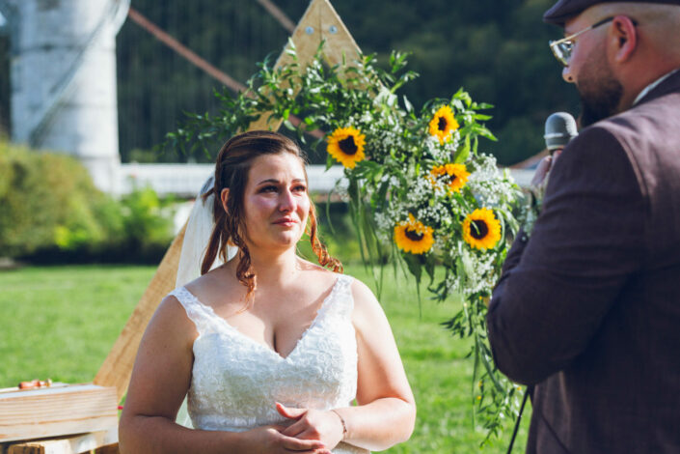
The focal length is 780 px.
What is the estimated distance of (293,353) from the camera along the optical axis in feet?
6.64

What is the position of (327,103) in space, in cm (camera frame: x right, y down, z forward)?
(-5, -45, 284)

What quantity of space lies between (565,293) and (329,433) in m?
0.87

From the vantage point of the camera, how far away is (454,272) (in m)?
2.77

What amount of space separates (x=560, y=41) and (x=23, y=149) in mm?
20680

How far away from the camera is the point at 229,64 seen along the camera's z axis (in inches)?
1704

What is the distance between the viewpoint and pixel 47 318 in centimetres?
1002

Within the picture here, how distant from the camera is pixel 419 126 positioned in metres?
2.78

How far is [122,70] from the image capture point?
42.9 m

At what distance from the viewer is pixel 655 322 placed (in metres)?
1.30

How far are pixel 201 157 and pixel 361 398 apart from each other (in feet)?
129

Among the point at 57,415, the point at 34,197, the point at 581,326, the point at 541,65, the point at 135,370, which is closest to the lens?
the point at 581,326

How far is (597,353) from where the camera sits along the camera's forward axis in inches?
53.1

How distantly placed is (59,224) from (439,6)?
26.4 meters

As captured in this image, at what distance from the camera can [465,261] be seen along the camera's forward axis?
271 cm

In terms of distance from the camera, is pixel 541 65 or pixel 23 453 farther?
pixel 541 65

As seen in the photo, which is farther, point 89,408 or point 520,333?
point 89,408

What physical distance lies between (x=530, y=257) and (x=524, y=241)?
149 mm

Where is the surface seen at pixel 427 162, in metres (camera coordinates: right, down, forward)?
(0.31, -0.23, 2.74)

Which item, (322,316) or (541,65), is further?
(541,65)

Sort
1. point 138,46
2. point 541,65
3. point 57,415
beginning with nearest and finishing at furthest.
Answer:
point 57,415, point 541,65, point 138,46

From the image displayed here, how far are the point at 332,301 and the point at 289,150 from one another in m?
0.46

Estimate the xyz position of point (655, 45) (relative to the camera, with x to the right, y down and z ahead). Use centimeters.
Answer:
(55, -32, 136)
